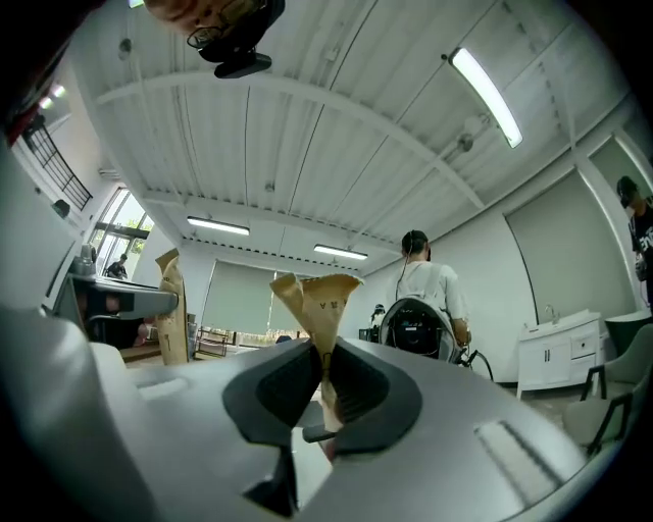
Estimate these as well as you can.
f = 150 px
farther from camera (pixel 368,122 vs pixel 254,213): Pixel 254,213.
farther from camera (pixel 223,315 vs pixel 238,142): Pixel 223,315.
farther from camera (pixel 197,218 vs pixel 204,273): Pixel 204,273.
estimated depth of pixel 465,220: 2.07 m.
